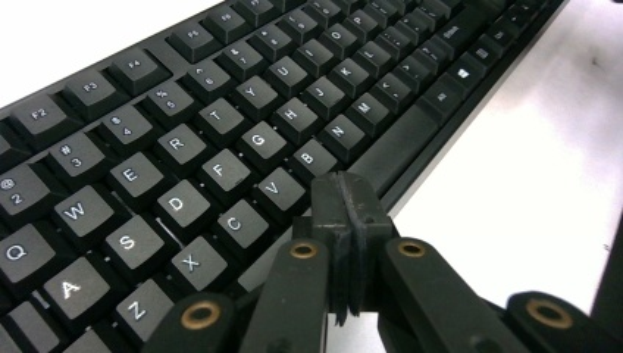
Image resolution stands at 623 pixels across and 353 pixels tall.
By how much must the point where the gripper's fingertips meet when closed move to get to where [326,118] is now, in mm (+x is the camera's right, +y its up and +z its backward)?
(-3, 33, -26)

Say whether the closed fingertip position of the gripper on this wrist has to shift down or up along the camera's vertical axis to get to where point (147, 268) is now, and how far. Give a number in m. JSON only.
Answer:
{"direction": "down", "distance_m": 0.022}

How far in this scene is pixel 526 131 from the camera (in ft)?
0.596

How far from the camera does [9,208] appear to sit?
0.098 metres

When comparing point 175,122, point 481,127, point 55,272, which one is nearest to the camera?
point 55,272

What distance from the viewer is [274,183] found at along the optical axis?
0.390ft

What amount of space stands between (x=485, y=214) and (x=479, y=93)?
64 mm

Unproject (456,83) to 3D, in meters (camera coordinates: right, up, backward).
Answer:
(0.074, 0.048, -0.162)

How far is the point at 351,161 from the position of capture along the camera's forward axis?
0.135 m

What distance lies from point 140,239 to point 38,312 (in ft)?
0.102

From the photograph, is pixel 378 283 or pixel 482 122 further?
pixel 482 122

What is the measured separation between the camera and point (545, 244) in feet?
0.493

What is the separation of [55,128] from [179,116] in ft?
0.137

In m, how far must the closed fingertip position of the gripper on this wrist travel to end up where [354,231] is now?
0.037

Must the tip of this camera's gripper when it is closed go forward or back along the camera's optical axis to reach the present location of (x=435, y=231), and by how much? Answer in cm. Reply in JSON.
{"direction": "forward", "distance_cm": 3.0}

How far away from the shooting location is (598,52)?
23.1 centimetres

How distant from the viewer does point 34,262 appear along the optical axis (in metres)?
0.093

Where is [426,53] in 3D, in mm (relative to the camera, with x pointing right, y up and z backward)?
(60, 64, -166)

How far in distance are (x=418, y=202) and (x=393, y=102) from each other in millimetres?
48

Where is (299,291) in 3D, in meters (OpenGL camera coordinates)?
(-0.002, -0.021, -0.059)

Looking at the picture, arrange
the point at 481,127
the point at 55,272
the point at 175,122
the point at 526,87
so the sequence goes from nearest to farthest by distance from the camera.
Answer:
1. the point at 55,272
2. the point at 175,122
3. the point at 481,127
4. the point at 526,87

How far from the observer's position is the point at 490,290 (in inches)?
5.33

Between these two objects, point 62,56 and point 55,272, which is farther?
point 62,56

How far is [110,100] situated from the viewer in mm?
122

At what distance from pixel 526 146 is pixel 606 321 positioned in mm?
89

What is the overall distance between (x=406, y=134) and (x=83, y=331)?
0.135 meters

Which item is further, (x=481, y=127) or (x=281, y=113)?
(x=481, y=127)
